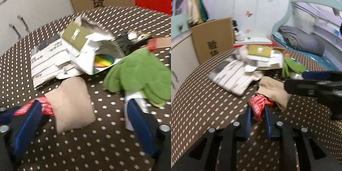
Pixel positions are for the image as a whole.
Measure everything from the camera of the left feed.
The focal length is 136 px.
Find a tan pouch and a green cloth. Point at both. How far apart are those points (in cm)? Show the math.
Tan pouch: at (73, 103), depth ≈ 15.4 cm
Green cloth: at (143, 77), depth ≈ 13.8 cm
Difference across the image ≈ 8.4 cm
Depth difference = 15.4 − 13.8 = 1.6 cm
Distance = √(difference across the image² + depth difference²) = √(8.4² + 1.6²) = 8.6 cm
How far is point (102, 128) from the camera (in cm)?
14.3
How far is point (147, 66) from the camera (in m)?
0.14
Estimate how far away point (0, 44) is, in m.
0.58
